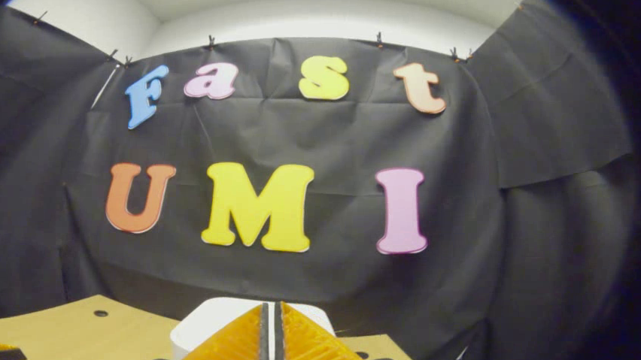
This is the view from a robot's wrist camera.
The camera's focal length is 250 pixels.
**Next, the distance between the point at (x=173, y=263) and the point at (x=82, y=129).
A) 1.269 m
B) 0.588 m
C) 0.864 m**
C) 0.864 m

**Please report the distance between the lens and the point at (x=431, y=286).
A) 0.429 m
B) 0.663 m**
B) 0.663 m

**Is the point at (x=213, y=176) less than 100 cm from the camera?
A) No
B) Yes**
B) Yes

